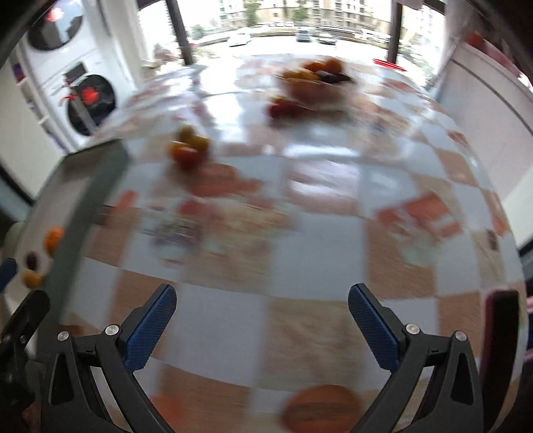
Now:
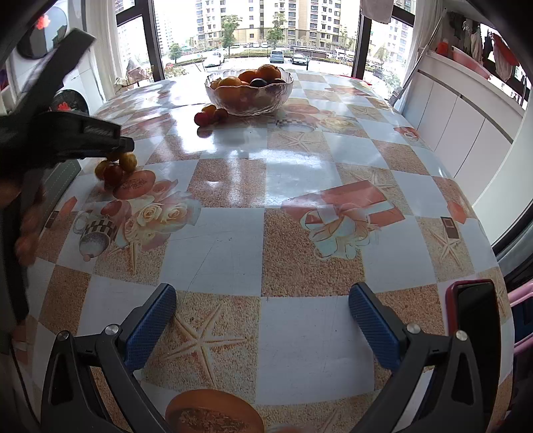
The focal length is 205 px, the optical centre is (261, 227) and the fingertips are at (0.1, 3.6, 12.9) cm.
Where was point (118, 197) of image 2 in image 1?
[196, 194]
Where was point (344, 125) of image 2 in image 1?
[407, 128]
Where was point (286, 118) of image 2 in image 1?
[355, 116]
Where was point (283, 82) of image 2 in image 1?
[351, 78]
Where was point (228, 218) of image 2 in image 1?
[328, 225]
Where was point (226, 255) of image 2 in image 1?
[332, 263]
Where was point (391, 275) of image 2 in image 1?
[451, 281]
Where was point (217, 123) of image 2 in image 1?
[288, 116]
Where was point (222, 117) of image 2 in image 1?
[292, 110]
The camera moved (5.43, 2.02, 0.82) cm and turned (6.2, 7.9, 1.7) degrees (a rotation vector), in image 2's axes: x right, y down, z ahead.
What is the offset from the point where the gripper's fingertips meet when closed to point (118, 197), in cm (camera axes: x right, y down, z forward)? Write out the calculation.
Same point in image 1: (196, 194)
Lens distortion: too large to triangulate
Estimated depth ≈ 16.4 cm
Right of the camera ≈ -14.0 cm
Down from the camera ≈ -3.0 cm
From the fingertips = (right, down, depth) - fingertips = (-14.0, -3.0, 16.4) - (0.1, 3.6, 12.9) = (-14.1, -6.6, 3.5) cm
Between the fingers? no
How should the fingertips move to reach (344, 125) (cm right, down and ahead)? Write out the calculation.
Same point in image 1: (407, 128)
Lens distortion: too large to triangulate
Estimated depth ≈ 23.5 cm
Right of the camera ≈ 11.2 cm
Down from the camera ≈ -13.7 cm
From the fingertips = (right, down, depth) - fingertips = (11.2, -13.7, 23.5) - (0.1, 3.6, 12.9) = (11.1, -17.3, 10.6) cm
Between the fingers? no
